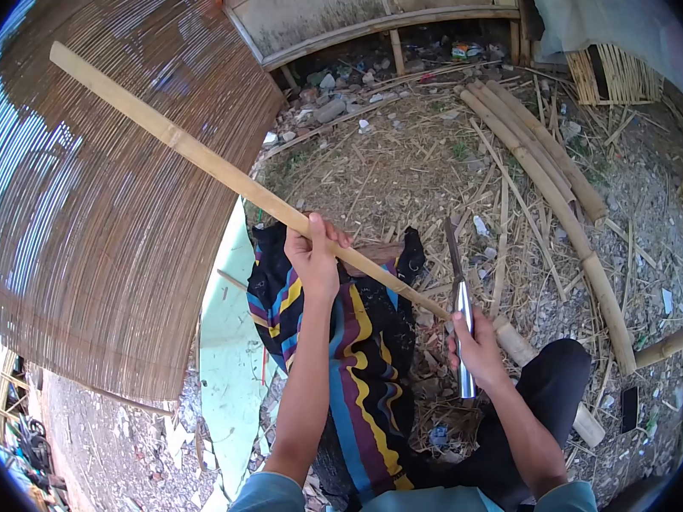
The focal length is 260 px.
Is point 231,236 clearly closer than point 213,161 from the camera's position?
No

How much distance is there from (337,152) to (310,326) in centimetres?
125.2

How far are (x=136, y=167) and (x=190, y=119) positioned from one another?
37.9cm

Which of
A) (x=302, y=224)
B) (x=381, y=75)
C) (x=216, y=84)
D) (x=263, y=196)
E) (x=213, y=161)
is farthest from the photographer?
(x=381, y=75)

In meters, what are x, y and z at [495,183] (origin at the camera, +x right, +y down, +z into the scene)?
(0.674, -0.312, 0.974)

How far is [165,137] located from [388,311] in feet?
2.527

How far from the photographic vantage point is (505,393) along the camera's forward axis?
0.857 ft

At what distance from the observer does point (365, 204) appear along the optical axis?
3.800ft

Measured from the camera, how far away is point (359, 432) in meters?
0.365

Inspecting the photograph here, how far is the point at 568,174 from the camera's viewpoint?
773mm

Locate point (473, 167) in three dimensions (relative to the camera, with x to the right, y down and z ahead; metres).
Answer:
(0.595, -0.394, 1.028)

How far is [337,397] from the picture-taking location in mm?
372

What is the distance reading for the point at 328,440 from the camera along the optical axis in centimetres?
35.2

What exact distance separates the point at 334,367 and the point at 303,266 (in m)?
0.184

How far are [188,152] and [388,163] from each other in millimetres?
1112

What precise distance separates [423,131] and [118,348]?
1.819 m

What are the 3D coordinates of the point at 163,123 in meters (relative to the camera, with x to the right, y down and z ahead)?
(-0.177, -0.129, 0.190)

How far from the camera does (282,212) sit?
31.2 centimetres

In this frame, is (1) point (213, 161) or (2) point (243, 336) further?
(2) point (243, 336)

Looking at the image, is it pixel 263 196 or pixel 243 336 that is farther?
pixel 243 336

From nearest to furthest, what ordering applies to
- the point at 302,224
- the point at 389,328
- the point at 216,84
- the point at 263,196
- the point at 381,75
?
the point at 263,196, the point at 302,224, the point at 389,328, the point at 216,84, the point at 381,75

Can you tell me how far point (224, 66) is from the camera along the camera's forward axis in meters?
1.078

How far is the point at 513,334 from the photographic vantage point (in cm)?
63.5
